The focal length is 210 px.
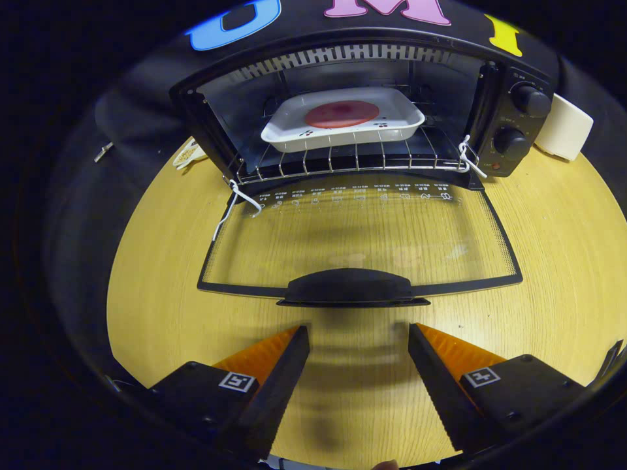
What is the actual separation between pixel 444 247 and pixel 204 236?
0.887 ft

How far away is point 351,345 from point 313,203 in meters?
0.161

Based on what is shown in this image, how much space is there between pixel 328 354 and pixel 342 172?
0.175 metres

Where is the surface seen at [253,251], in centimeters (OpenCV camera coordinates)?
(-6.3, 1.9, 21.6)

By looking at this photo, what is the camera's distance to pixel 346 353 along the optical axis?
147 mm

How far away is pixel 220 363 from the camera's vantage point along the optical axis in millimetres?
90

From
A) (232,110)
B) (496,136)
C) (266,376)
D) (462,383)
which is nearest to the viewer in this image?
(462,383)

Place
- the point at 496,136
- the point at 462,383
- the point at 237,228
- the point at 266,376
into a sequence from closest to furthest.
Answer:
the point at 462,383 → the point at 266,376 → the point at 496,136 → the point at 237,228

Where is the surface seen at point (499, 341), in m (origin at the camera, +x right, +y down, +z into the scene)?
(0.156, 0.109, 0.109)

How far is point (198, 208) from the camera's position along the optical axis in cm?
28.2

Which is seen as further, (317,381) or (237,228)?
(237,228)

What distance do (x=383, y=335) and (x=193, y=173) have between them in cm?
40.8

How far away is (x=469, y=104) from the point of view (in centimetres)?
11.4

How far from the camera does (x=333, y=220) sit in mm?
207

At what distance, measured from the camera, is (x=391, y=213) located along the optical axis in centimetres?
19.4

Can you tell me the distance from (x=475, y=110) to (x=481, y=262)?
6.31 inches

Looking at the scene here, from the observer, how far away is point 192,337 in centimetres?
19.1

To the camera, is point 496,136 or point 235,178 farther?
point 235,178

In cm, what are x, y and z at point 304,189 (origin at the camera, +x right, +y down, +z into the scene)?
(-1.2, -5.8, 23.6)

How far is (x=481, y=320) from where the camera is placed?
126 millimetres

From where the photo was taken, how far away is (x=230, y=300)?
0.653ft

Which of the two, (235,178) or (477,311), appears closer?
(477,311)

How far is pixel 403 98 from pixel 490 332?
0.292 metres
